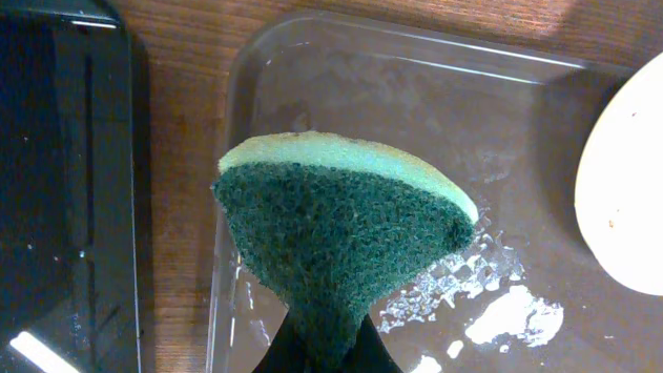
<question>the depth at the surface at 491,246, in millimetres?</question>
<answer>244 mm</answer>
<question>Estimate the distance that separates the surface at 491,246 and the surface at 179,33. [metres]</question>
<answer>0.25 m</answer>
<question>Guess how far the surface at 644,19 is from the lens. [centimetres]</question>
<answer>23 cm</answer>
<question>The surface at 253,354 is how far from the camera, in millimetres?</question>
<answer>237 mm</answer>
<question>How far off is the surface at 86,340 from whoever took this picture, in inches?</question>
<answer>9 in</answer>
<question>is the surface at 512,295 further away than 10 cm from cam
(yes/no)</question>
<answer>yes</answer>
